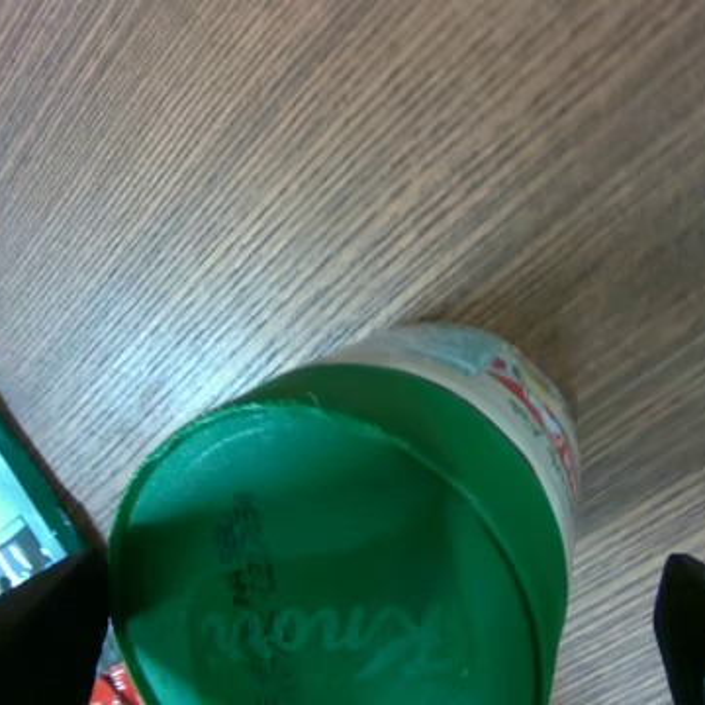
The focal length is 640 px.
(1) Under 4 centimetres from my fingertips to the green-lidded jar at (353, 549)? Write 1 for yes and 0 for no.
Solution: 1
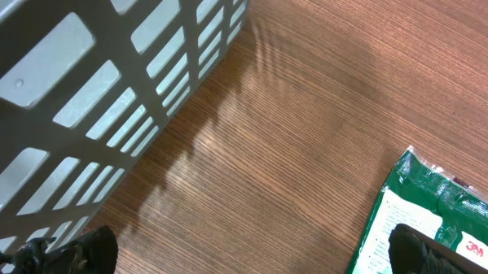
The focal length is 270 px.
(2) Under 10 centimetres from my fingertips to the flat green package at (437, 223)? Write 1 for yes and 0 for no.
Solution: 0
